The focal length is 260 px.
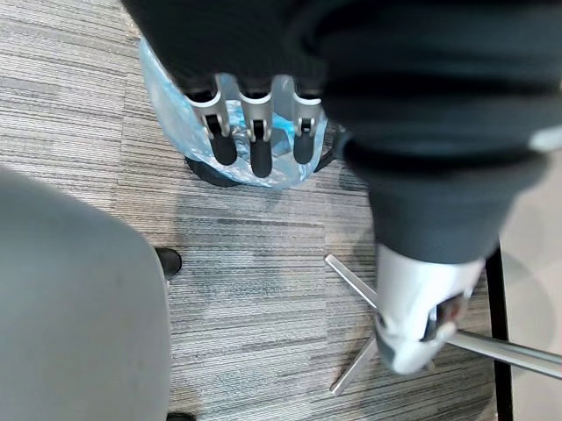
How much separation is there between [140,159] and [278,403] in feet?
1.973

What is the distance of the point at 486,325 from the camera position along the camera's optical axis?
81.8 centimetres

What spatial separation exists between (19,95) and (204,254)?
442 millimetres

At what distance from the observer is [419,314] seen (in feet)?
0.229

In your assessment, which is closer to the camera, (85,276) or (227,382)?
(85,276)

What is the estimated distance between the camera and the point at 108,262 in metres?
0.108

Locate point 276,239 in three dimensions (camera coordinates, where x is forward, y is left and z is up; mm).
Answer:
(634, 31, -50)

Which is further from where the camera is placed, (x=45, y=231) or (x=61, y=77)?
(x=61, y=77)

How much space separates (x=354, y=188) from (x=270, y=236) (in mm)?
282

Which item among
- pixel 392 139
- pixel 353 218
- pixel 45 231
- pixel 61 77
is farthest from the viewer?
pixel 353 218

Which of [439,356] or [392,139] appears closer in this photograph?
[392,139]

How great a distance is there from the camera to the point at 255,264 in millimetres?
607

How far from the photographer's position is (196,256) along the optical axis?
0.559 metres

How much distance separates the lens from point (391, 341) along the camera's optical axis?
83 millimetres

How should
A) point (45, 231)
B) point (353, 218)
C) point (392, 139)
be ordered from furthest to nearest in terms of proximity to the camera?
1. point (353, 218)
2. point (45, 231)
3. point (392, 139)

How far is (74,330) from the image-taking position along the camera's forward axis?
0.088 meters

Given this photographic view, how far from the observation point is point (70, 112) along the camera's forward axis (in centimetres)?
50.5

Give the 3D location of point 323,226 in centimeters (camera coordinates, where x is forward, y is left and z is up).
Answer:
(68.9, -8.9, -2.3)

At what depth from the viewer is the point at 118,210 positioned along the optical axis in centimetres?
51.5

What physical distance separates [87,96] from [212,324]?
520mm

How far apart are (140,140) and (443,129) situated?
0.617 meters

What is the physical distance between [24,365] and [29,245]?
0.113ft

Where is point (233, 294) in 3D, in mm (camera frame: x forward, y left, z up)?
(580, 122, -167)
